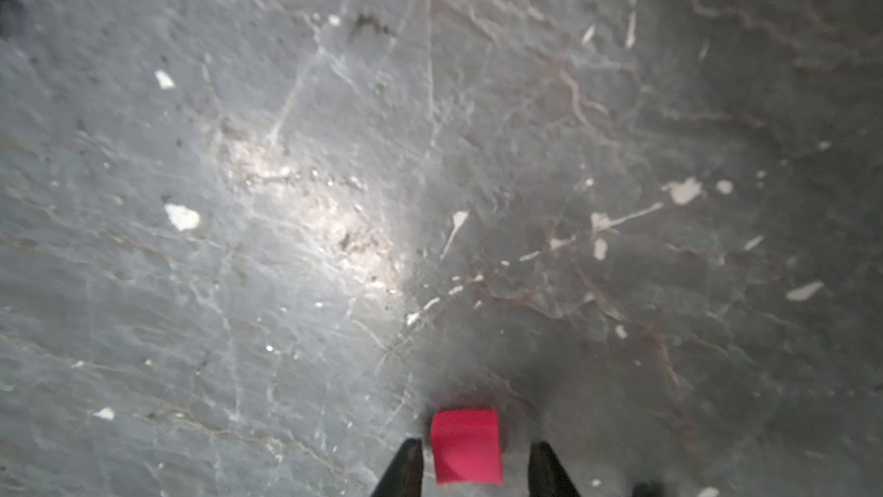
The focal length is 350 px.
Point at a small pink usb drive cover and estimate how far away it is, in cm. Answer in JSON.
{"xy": [467, 447], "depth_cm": 9.3}
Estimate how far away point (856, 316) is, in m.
0.083
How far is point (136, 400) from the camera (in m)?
0.104
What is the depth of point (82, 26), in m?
0.071
